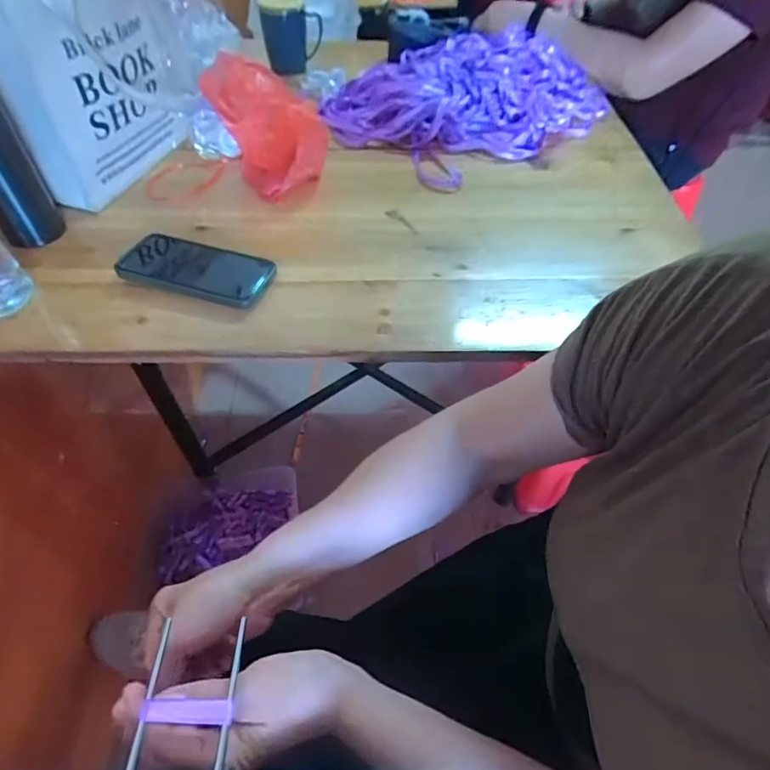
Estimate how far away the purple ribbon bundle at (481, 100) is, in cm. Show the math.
Edges: (347, 147), (569, 60)
Actual size ≈ 37.5 cm
Apparent size = √((569 - 347)² + (147 - 60)²) = 238 px
Focal length ≈ 500 px
Distance = focal length · actual size / apparent size = 500 · 37.5 / 238 = 78.8 cm
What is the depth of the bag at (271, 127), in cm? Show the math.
Edges: (222, 53), (292, 193)
Actual size ≈ 19.8 cm
Apparent size = √((292 - 222)² + (193 - 53)²) = 157 px
Distance = focal length · actual size / apparent size = 500 · 19.8 / 157 = 63.1 cm
